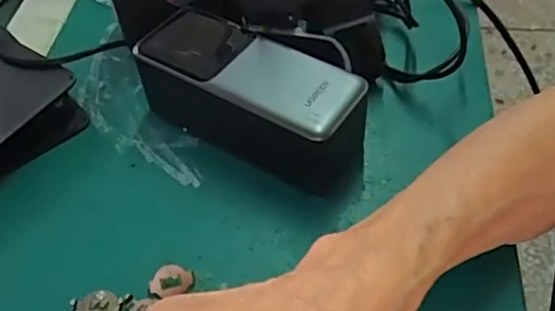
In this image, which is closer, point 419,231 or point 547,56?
point 419,231

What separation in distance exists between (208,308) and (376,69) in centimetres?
21.6

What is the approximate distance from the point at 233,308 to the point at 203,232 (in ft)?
0.36

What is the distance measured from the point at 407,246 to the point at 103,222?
0.18 metres

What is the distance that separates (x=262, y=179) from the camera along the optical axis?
1.111ft

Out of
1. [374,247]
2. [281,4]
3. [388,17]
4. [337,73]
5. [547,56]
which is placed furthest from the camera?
[547,56]

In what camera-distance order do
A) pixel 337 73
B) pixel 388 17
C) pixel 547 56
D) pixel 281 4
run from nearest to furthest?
pixel 337 73
pixel 281 4
pixel 388 17
pixel 547 56

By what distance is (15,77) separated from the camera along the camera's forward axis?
1.204 feet

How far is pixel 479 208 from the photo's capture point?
0.24m

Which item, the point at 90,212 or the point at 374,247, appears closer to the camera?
the point at 374,247

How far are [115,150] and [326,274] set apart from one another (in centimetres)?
19.1

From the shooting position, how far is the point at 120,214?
331 millimetres

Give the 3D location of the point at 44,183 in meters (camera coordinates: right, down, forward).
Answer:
(-0.131, 0.016, 0.346)

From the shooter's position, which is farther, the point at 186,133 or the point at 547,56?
the point at 547,56

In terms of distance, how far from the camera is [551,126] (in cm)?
27.8

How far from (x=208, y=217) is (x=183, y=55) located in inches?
3.62

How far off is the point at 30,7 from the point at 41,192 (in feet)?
0.60

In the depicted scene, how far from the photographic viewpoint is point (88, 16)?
17.44 inches

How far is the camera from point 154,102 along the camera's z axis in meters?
0.36

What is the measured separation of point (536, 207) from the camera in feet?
0.89

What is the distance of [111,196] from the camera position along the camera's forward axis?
33.7cm

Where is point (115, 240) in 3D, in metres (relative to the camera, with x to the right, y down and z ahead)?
(-0.086, 0.045, 0.322)

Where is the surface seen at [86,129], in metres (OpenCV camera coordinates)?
(-0.115, -0.016, 0.371)
